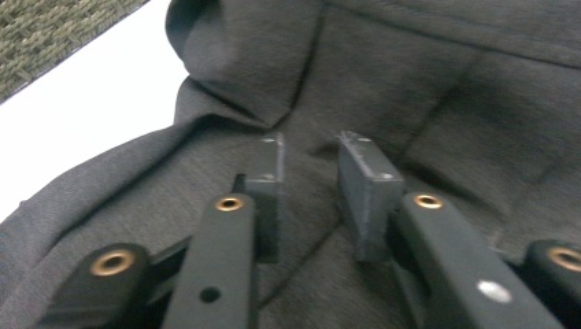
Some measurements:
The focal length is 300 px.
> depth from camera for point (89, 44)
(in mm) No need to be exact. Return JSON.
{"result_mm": 264}
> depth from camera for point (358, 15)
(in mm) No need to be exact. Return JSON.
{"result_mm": 112}
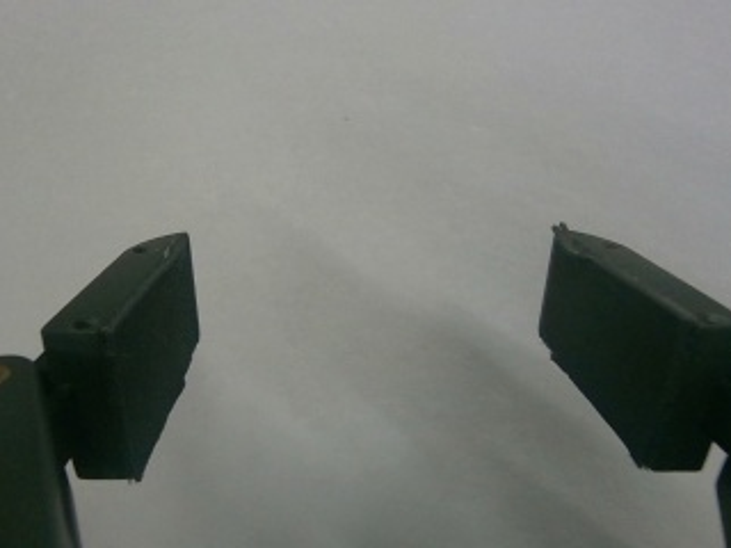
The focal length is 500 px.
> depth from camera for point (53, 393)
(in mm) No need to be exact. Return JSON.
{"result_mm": 70}
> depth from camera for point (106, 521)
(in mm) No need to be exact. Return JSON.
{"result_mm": 146}
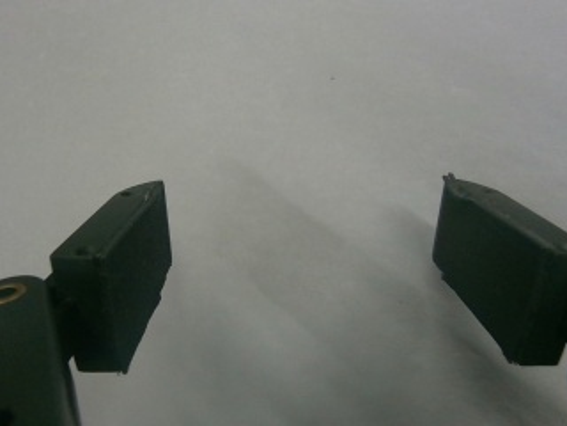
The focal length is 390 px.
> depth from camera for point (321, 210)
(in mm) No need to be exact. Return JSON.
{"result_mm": 141}
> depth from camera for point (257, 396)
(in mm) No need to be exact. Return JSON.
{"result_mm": 126}
